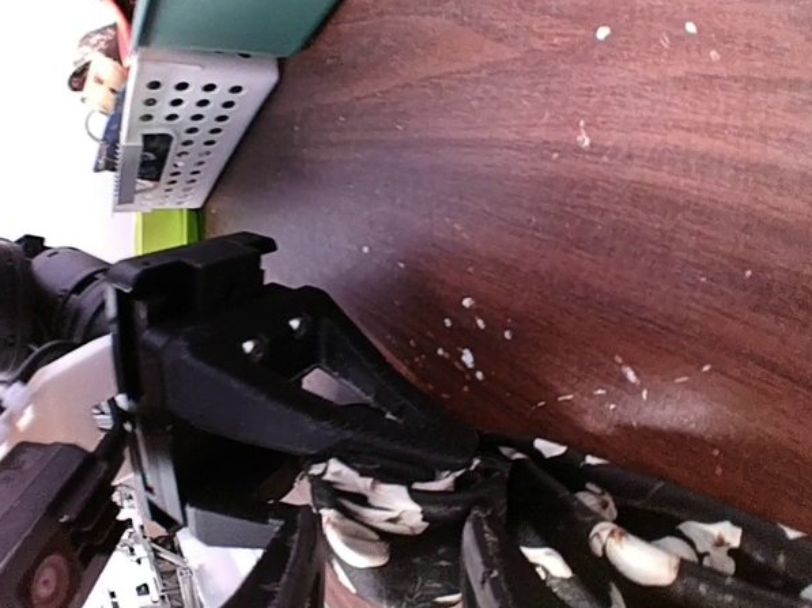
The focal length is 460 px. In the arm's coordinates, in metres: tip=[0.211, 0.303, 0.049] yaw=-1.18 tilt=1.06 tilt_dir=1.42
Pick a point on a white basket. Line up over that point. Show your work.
White basket: at (193, 97)
Going straight down, the gripper lands at: (506, 484)
Offset right in the picture ≈ -0.162 m
Offset up in the picture ≈ 0.164 m
Picture right, in the arm's axes = (cos(yaw), sin(yaw)) = (cos(-1.18), sin(-1.18)) = (0.381, -0.925)
Picture up, in the arm's axes = (-sin(yaw), cos(yaw)) = (0.925, 0.381)
Move = offset right × picture right + offset up × picture up = -0.162 × (0.381, -0.925) + 0.164 × (0.925, 0.381) = (0.090, 0.212) m
Goal = tip + move = (0.211, 0.303) + (0.090, 0.212) = (0.301, 0.515) m
Distance to move = √(0.090² + 0.212²) = 0.230 m
Lined up already (within 0.02 m)? 0.230 ≥ 0.02, so no
